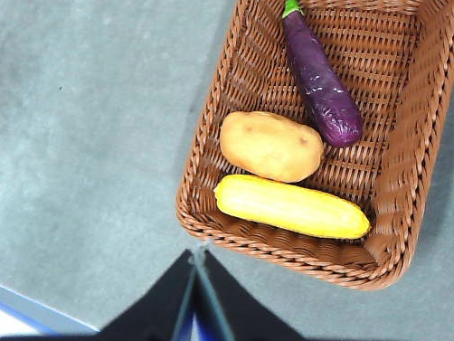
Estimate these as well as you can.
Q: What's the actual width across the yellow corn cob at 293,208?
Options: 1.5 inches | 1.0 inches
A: 1.5 inches
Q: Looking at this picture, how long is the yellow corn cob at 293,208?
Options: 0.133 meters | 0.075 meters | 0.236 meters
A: 0.133 meters
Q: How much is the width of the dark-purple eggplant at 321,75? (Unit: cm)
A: 3.2 centimeters
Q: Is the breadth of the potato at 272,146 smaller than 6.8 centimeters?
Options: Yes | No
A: Yes
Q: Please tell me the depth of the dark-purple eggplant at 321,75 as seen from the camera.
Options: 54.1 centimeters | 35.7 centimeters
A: 35.7 centimeters
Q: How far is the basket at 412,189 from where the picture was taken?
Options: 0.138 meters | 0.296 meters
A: 0.296 meters
